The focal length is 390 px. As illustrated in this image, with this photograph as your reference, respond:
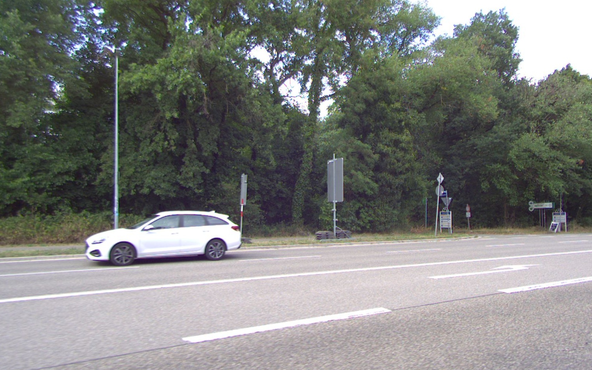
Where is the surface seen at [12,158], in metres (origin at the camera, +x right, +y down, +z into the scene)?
(-15.07, -1.33, 20.60)

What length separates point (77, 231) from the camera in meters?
17.5

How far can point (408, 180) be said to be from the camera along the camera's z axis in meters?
27.5

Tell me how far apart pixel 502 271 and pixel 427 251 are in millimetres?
4753

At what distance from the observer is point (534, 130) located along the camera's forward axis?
37.3 meters

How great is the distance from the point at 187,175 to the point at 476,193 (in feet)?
97.9

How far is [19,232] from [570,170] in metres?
38.9

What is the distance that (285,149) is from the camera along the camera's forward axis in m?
27.8

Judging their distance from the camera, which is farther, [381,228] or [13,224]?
[381,228]

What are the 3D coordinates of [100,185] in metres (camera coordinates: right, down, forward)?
(-10.44, 0.03, 20.58)

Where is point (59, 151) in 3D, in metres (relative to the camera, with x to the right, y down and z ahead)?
(-11.59, -1.56, 18.99)

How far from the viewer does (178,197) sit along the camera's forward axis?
22197 millimetres

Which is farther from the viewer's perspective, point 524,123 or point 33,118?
point 524,123

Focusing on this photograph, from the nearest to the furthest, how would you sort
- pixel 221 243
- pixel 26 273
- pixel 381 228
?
pixel 26 273 < pixel 221 243 < pixel 381 228

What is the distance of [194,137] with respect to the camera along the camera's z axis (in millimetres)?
20286

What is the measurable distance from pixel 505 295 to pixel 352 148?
18424 millimetres

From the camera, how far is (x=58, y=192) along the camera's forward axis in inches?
773

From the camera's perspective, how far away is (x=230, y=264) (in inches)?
405

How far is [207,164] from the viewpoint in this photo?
2177 cm

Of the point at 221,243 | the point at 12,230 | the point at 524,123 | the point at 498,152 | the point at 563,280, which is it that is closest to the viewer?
the point at 563,280

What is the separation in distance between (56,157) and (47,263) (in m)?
10.6

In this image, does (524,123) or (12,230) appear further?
(524,123)

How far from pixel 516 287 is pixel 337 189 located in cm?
1151
